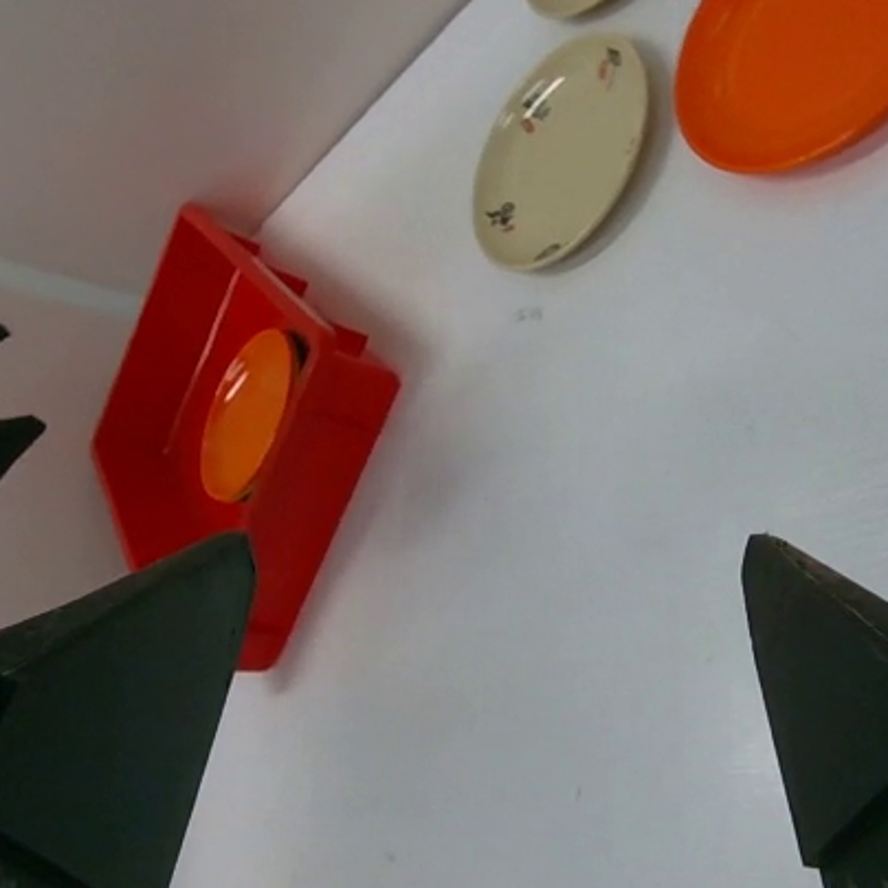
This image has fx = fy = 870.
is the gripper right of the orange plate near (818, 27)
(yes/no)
No.
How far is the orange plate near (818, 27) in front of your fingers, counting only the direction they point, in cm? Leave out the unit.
33.2
